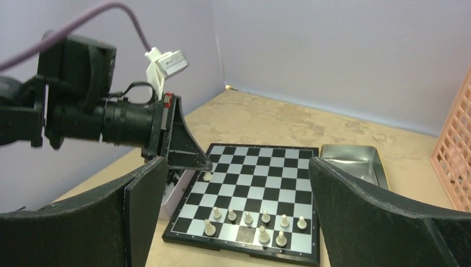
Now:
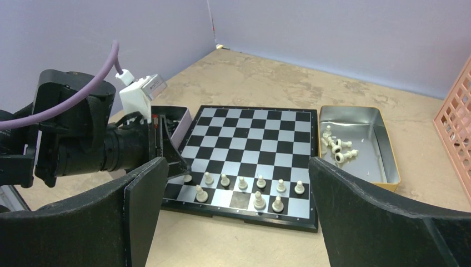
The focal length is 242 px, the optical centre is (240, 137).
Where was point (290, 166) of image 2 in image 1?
[293, 201]
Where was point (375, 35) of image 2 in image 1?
[370, 79]
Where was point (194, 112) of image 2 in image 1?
[205, 149]
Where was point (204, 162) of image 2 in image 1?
[212, 197]
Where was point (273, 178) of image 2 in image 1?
[277, 214]
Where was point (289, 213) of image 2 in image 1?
[292, 248]
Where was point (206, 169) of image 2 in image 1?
[215, 204]
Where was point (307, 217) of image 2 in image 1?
[310, 252]
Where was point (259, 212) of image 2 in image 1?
[264, 247]
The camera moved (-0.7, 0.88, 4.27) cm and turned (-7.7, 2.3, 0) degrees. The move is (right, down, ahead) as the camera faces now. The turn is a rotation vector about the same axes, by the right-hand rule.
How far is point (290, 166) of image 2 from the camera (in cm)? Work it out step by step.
Match in image 1: (293, 201)
Lens distortion: small
Without the rotation = (293, 201) rotated by (7.7, -2.3, 0) degrees = (282, 167)
Disparity in x = 282 − 290 = -8 px, too small to triangulate
Depth ≈ 44.0 cm
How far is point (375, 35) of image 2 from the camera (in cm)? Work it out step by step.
Match in image 1: (370, 79)
Lens distortion: small
Without the rotation = (370, 79) rotated by (7.7, -2.3, 0) degrees = (363, 45)
Disparity in x = 363 − 375 = -12 px
Pixels from centre = 363 − 240 = 123 px
Depth = (focal length × move right − pixels from centre × move ahead) ÷ disparity = (242 × (-0.7) − 123 × 4.27) ÷ (-12) = (-169.4 − 525.21) ÷ (-12) = -694.61 ÷ (-12) = 57.9 cm
